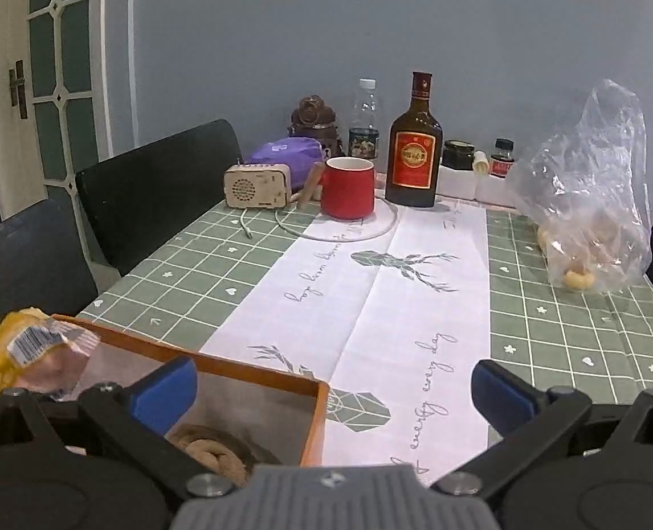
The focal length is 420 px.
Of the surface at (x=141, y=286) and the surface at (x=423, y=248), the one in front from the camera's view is the surface at (x=141, y=286).
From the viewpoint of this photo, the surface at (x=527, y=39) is 71.0 cm away.
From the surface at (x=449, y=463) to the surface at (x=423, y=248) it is 37.7 cm.
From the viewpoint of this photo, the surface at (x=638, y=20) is 60.4 cm away.
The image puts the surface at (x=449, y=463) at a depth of 31.3 cm.
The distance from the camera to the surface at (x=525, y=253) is 63.7 cm.
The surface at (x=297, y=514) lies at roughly 5.3 cm from the camera.
